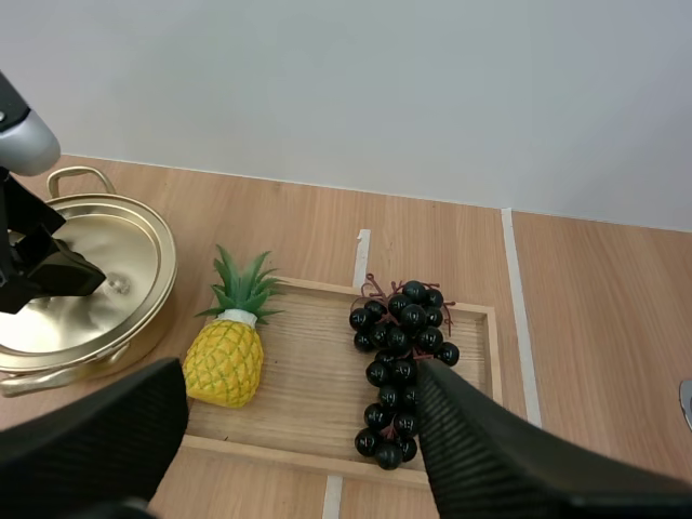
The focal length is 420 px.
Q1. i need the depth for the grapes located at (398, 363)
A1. 33.0 cm.

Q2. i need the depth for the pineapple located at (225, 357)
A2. 30.9 cm.

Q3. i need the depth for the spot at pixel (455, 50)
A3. 35.1 cm.

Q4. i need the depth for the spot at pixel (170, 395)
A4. 10.8 cm.

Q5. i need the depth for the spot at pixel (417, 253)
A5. 45.6 cm.

